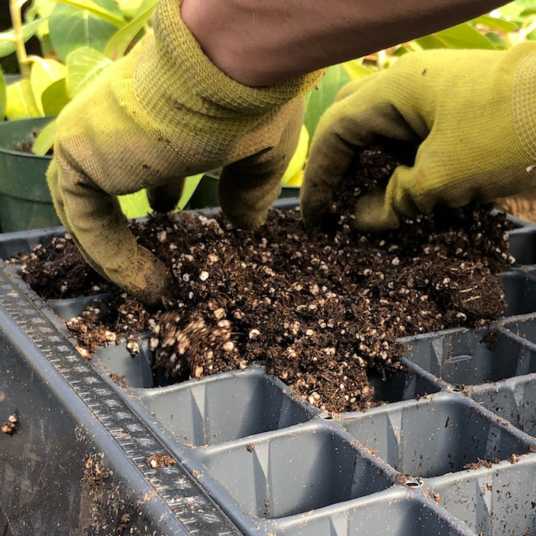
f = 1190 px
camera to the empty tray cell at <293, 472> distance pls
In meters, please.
Around 0.389 m.
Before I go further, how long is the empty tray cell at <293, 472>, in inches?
2.4 in.
